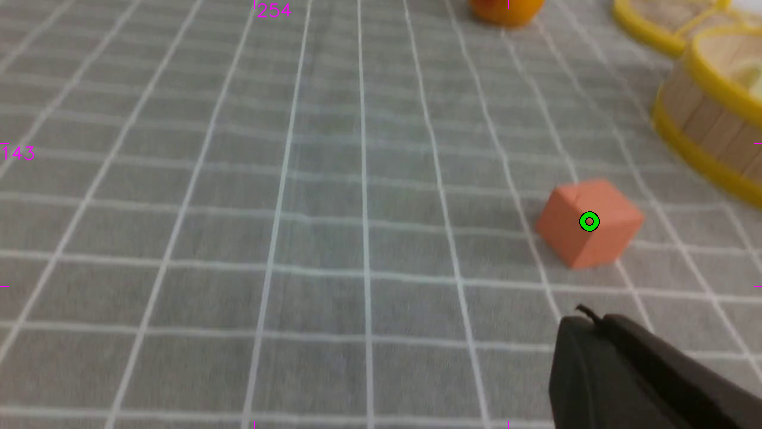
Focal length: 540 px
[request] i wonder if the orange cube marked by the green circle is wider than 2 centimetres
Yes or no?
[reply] Yes.
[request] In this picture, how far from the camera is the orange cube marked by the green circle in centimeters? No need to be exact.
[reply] Approximately 28 centimetres.
